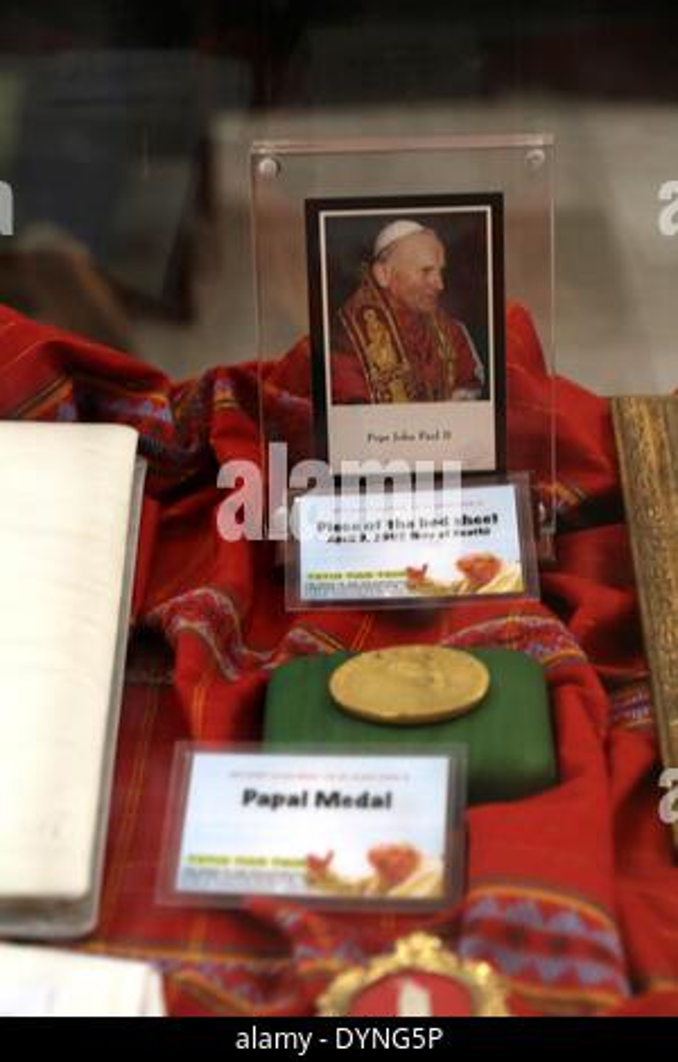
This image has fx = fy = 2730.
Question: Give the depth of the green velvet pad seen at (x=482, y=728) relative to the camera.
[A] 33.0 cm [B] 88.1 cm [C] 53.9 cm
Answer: B

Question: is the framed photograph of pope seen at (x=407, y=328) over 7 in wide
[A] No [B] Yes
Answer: A

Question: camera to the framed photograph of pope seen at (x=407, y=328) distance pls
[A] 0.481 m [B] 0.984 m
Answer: B

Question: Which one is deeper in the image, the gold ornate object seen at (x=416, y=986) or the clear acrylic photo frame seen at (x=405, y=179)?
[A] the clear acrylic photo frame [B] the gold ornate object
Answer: A

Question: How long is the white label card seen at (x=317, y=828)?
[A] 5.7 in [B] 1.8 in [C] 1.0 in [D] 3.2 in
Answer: D

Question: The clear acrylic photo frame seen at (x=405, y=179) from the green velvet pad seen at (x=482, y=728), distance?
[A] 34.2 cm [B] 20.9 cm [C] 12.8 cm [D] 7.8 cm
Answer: B

